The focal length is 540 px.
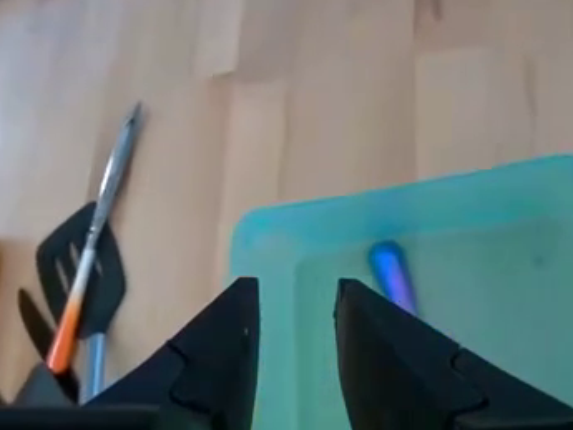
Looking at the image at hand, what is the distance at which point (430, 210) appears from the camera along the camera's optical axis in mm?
309

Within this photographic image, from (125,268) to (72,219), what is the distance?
0.081 metres

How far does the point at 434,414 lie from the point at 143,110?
44.3cm

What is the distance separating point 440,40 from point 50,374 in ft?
1.232

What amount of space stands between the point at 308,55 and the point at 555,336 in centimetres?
25.0

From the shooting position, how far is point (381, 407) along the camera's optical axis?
80 mm

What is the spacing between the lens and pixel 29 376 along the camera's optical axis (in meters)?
0.420

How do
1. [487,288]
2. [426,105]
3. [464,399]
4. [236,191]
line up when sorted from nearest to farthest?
[464,399] → [487,288] → [426,105] → [236,191]

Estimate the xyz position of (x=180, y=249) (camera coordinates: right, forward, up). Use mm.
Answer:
(-82, 404, -26)

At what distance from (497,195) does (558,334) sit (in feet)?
0.255

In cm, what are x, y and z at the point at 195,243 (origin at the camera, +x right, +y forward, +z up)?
(-6.9, 40.0, -2.1)

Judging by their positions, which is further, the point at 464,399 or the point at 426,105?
the point at 426,105

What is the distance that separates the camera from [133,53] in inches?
19.42

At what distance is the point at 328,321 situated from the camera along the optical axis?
1.116ft

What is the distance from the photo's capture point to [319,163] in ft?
1.233

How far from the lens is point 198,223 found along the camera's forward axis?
1.327 ft

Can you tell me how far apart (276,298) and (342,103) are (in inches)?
5.64

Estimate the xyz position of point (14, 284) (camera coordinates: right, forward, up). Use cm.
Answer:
(-24.8, 46.9, -6.3)

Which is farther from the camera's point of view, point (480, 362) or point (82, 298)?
point (82, 298)

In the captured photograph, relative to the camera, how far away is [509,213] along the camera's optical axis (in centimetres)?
31.5

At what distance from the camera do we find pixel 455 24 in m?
0.364

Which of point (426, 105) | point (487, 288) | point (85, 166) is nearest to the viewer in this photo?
point (487, 288)
